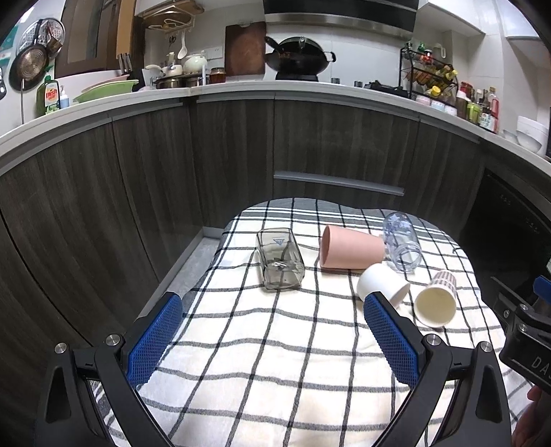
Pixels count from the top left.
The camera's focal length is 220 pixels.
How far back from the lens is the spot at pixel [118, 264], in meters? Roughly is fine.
0.55 m

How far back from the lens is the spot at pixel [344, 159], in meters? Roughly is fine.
0.83 m

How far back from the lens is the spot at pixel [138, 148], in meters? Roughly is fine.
0.58 m

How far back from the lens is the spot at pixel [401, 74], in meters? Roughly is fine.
0.95 m

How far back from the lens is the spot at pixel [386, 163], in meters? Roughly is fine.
0.80 m

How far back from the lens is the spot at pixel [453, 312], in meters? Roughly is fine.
0.22 m

